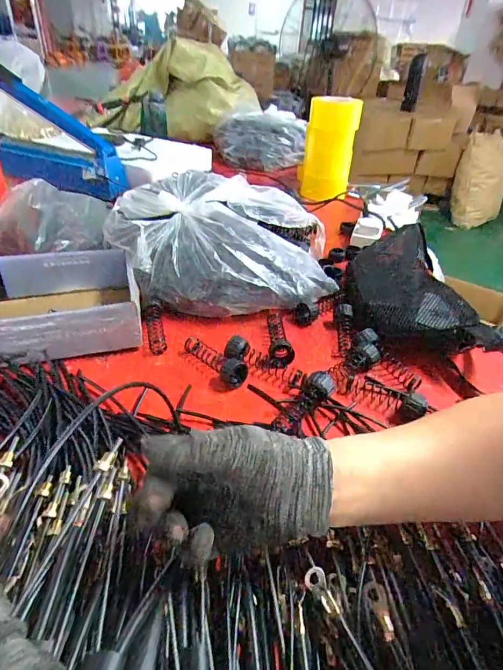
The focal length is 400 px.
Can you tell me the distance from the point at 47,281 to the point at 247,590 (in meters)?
0.511

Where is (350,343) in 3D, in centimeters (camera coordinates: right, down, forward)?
(13.2, 1.1, 53.8)

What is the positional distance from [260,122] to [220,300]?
869 millimetres

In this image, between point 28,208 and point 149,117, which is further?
point 149,117

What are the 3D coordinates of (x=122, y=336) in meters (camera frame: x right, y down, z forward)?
(-0.161, 0.002, 0.503)

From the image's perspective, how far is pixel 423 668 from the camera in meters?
0.273

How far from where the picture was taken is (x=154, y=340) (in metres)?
0.521

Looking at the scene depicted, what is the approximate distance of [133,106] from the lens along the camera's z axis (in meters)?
1.181

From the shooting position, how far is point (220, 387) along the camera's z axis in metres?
0.471

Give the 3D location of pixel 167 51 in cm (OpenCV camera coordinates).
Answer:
(-27.4, -92.4, 130.7)

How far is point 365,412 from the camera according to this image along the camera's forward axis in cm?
45.6

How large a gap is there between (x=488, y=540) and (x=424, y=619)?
96 millimetres

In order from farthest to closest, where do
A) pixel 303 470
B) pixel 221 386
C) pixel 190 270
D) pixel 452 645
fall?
1. pixel 190 270
2. pixel 221 386
3. pixel 452 645
4. pixel 303 470

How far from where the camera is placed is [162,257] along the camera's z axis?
0.573 m

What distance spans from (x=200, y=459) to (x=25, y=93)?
107.6 cm

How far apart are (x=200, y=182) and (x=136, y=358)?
0.367 m

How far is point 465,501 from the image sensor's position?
11.35 inches

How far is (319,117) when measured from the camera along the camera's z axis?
36.57 inches

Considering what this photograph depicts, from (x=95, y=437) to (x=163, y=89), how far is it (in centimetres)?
131.6

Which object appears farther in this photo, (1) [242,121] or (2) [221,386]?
(1) [242,121]

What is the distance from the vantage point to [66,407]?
0.405 meters

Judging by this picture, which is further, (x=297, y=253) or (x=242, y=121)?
(x=242, y=121)

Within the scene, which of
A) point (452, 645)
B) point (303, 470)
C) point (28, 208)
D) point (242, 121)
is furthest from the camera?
point (242, 121)
